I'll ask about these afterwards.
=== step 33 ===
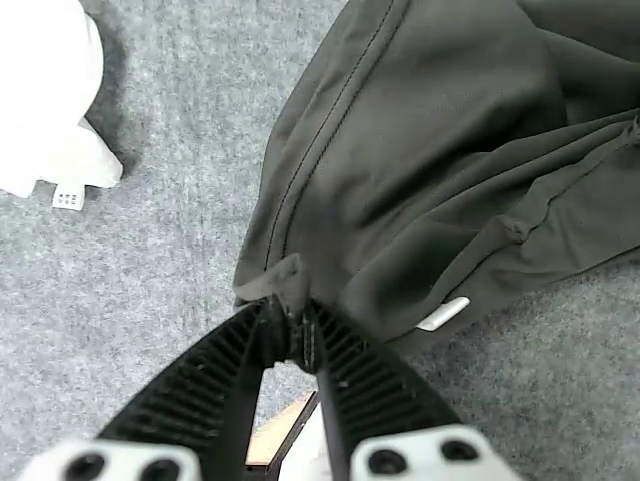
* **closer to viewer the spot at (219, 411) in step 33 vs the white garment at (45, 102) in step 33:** The spot at (219, 411) in step 33
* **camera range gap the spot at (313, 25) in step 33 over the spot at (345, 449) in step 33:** 13.2 cm
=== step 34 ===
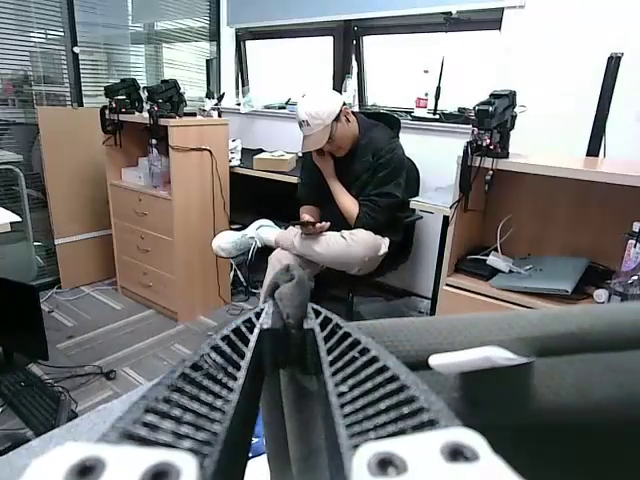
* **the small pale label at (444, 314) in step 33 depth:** 18.5 cm
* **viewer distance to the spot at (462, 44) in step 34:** 204.8 cm
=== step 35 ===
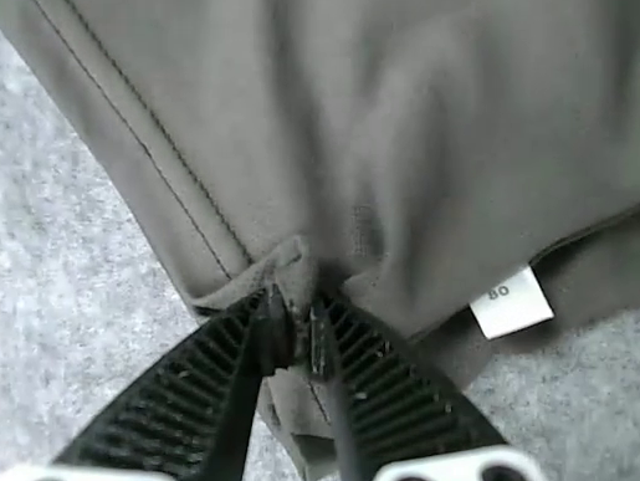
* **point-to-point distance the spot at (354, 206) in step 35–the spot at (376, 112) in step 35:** 2.3 cm
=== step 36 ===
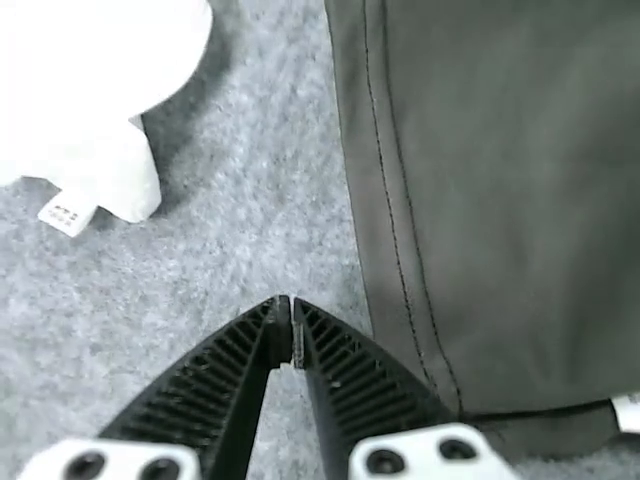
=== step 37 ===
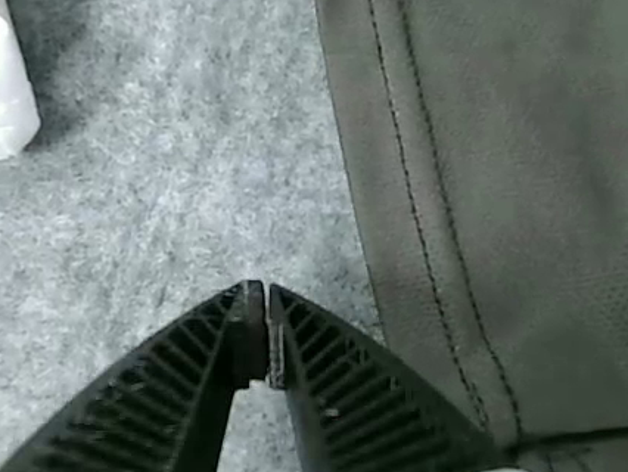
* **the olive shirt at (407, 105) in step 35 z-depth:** 13.1 cm
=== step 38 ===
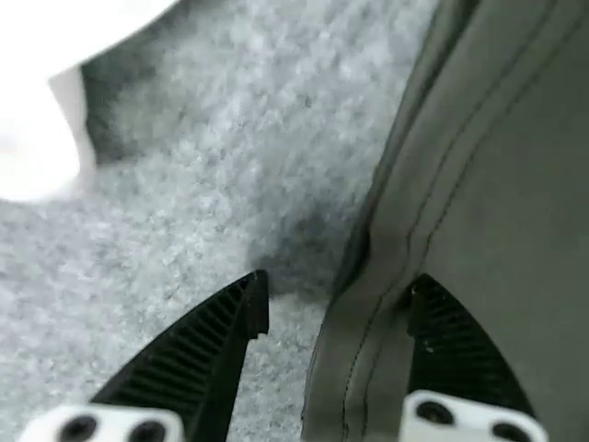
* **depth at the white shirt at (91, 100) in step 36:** 15.0 cm
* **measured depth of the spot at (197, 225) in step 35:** 14.0 cm
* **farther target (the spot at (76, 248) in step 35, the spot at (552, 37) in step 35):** The spot at (76, 248) in step 35
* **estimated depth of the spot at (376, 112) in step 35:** 13.3 cm
